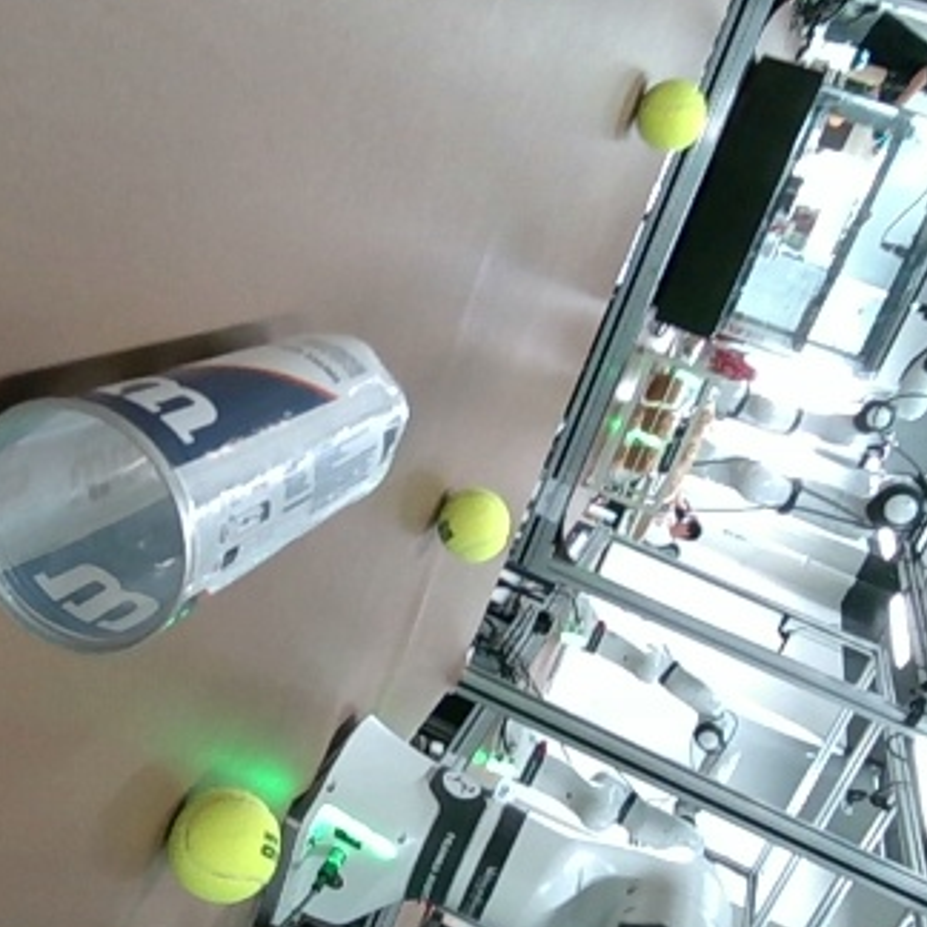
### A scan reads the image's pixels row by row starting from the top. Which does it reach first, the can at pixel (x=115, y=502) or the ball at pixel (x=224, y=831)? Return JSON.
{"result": "the can"}

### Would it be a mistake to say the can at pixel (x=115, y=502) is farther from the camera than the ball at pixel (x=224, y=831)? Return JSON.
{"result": "yes"}

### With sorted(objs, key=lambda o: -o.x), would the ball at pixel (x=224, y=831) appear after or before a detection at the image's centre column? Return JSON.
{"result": "after"}

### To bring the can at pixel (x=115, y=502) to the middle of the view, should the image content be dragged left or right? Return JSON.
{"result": "right"}

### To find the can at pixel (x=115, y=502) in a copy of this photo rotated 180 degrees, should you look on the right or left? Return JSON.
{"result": "right"}

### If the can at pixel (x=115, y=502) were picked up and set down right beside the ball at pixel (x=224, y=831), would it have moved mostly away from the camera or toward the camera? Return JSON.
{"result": "away from the camera"}

